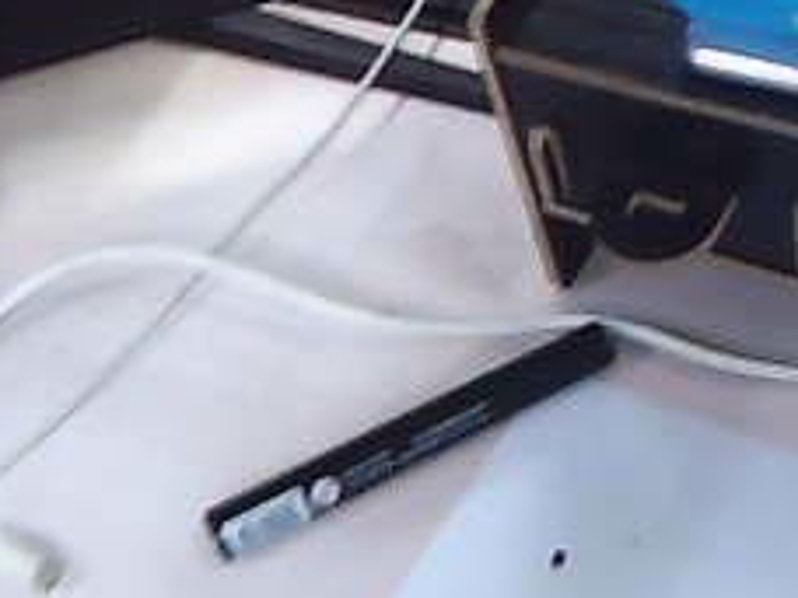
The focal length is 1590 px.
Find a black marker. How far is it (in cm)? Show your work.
Pixel: (295, 498)
Edge pixels: (214, 538), (610, 345)
Span in pixels = sqrt((610 - 214)^2 + (538 - 345)^2) = 441 px
Real span ≈ 13.7 cm
Distance = focal length * real span / span in pixels = 1590 * 13.7 / 441 = 49.4 cm
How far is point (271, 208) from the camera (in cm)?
57.8
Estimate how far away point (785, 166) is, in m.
0.41
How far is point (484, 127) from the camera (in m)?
0.57
